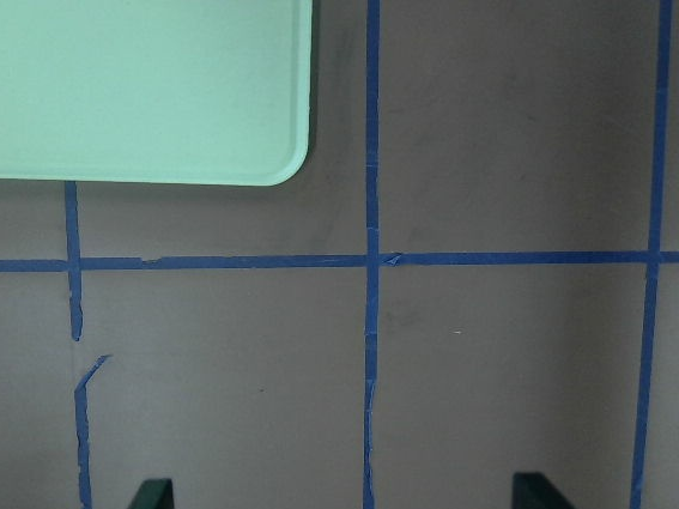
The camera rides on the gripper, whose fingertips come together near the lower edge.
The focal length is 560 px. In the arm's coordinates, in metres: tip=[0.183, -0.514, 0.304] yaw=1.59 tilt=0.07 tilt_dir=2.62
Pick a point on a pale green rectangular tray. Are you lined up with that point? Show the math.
Pale green rectangular tray: pixel (119, 90)
Spot straight below the gripper: (303, 340)
Offset right in the picture ≈ -0.141 m
Offset up in the picture ≈ 0.205 m
Picture right, in the arm's axes = (cos(yaw), sin(yaw)) = (cos(1.59), sin(1.59)) = (-0.019, 1.000)
Picture up, in the arm's axes = (-sin(yaw), cos(yaw)) = (-1.000, -0.019)
Move = offset right × picture right + offset up × picture up = -0.141 × (-0.019, 1.000) + 0.205 × (-1.000, -0.019) = (-0.202, -0.145) m
Goal = tip + move = (0.183, -0.514) + (-0.202, -0.145) = (-0.019, -0.659) m
Length of the move = √((-0.202)² + (-0.145)²) = 0.249 m
Lined up (within 0.02 m)? 0.249 ≥ 0.02, so no
